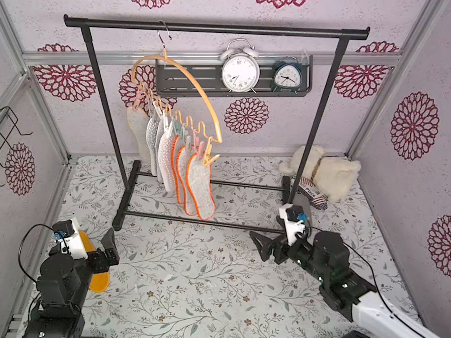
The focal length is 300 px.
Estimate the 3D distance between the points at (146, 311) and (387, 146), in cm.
98.1
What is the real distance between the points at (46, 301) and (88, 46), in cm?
54.4
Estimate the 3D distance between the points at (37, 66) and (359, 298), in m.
1.100
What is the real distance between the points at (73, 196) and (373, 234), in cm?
105.5
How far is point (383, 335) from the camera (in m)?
0.537
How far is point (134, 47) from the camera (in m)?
0.938
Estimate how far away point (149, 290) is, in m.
0.887
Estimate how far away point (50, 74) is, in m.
0.996
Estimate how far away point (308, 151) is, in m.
0.830
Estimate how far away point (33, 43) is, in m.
0.920
